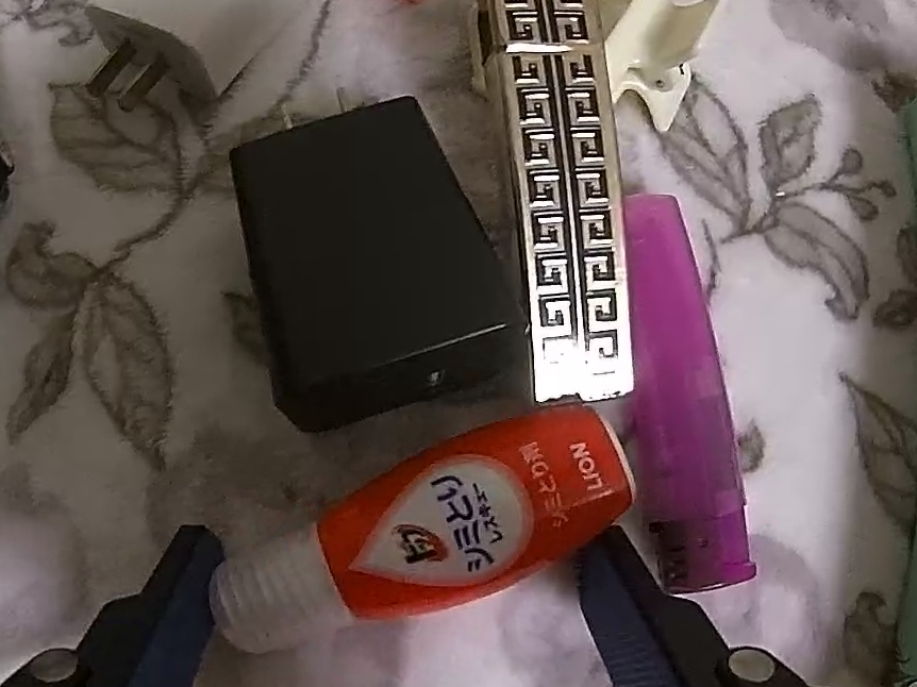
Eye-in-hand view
Query: To bring the purple lighter at <684, 426> into the middle of the view after focusing on the gold patterned clip at <536, 23>, should I tell the operator to pan right or left?
Result: right
Query: Reading the objects left to right like words in a sentence, does the black charger block at <377, 273> come after or before the gold patterned clip at <536, 23>?
Result: before
